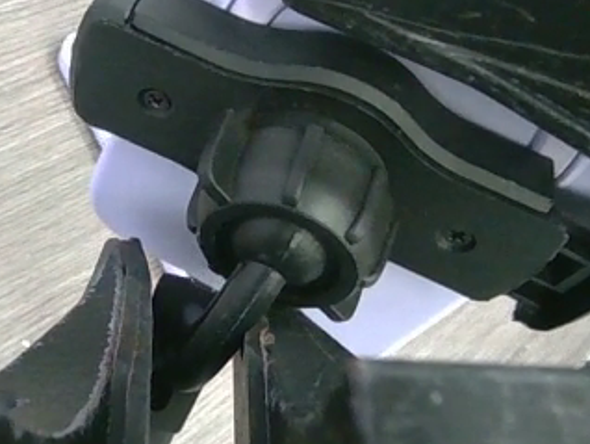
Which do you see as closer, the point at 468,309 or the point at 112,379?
the point at 112,379

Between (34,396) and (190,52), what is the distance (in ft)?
0.168

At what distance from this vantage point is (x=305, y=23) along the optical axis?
103 mm

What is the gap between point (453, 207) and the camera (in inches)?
4.44

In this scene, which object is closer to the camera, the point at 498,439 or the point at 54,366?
the point at 498,439

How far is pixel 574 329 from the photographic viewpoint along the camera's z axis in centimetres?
44.1

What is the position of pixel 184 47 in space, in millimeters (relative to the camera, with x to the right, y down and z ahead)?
(-16, -25, 100)

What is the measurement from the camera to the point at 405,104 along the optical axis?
0.341 ft

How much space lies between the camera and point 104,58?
0.104 m

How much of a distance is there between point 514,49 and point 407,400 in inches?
2.39

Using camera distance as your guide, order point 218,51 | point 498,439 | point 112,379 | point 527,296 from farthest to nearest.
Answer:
point 527,296
point 218,51
point 112,379
point 498,439

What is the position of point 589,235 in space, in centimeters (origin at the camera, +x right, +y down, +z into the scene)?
(4.5, 0.2, 12.0)

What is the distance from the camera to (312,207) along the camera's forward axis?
0.101 meters

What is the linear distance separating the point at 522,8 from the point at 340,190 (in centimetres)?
3.5

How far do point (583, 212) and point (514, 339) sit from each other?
1.011 feet

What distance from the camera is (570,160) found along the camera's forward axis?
116 mm

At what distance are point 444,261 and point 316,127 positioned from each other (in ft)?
0.116

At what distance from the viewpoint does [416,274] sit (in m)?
0.129

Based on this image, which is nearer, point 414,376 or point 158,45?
point 414,376

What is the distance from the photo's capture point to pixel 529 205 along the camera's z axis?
111 mm

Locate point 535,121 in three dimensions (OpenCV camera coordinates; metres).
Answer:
(0.029, -0.012, 0.091)

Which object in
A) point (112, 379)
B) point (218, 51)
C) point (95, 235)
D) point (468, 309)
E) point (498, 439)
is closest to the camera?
point (498, 439)
